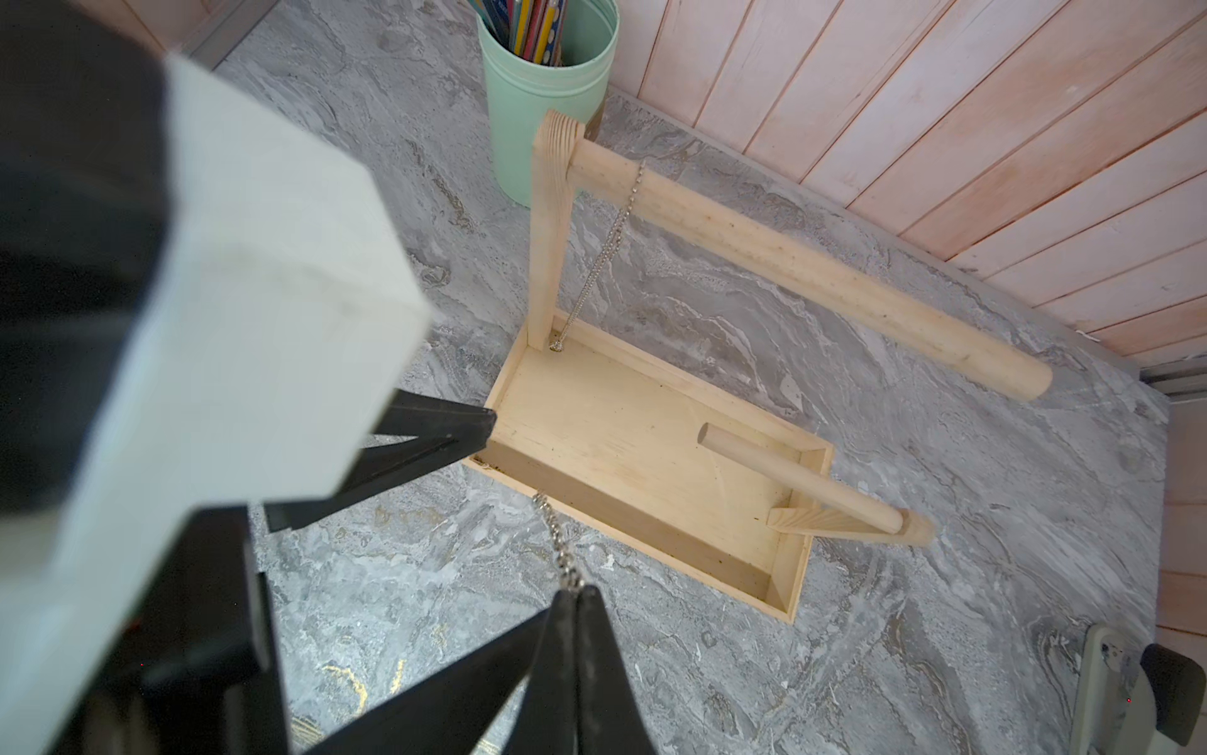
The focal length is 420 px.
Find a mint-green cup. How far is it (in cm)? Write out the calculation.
Location: (530, 90)
Opposite edges: (488, 110), (603, 97)
Size in pixels = √((603 − 488)² + (110 − 97)²) = 116 px
Actual size ≈ 9.7 cm
Depth = focal length × actual size / size in pixels = 420 × 9.7 / 116 = 35.1 cm
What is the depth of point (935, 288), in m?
0.487
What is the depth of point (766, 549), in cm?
39.2
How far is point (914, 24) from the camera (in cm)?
35.1
